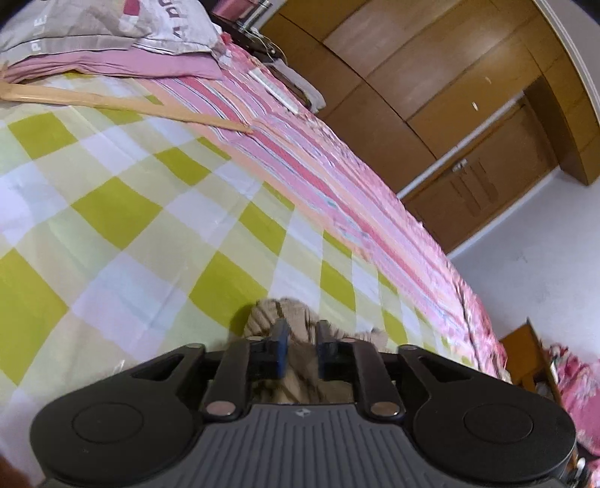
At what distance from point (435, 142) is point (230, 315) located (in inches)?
85.01

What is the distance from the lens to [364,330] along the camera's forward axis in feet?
1.013

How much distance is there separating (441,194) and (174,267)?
9.421 feet

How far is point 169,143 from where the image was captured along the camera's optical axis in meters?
0.269

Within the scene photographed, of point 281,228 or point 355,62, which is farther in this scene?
point 355,62

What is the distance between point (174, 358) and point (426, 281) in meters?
0.681

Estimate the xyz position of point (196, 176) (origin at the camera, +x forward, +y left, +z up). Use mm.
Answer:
(265, 109, 86)

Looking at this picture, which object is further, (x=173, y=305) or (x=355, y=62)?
(x=355, y=62)

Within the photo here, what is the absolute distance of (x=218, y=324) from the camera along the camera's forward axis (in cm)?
18.0

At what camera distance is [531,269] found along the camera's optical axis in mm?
1911

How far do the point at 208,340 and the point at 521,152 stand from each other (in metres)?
3.259

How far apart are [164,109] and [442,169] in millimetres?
2697

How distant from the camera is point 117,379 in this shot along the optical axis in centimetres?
6.0

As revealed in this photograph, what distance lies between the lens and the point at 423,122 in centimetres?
175.4

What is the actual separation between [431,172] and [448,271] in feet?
5.973

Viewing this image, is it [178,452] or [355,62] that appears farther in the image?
[355,62]

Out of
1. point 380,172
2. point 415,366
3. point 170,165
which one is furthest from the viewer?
point 380,172

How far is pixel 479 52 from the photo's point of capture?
4.288ft

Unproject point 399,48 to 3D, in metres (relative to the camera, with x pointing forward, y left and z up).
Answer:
(1.452, -0.679, 1.474)

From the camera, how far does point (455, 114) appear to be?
1.659 m

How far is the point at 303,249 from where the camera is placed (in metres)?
0.330

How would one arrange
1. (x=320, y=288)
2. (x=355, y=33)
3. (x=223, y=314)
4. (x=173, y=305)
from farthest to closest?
(x=355, y=33) > (x=320, y=288) > (x=223, y=314) > (x=173, y=305)

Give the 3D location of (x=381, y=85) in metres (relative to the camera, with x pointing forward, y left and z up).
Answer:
(1.643, -0.560, 1.236)
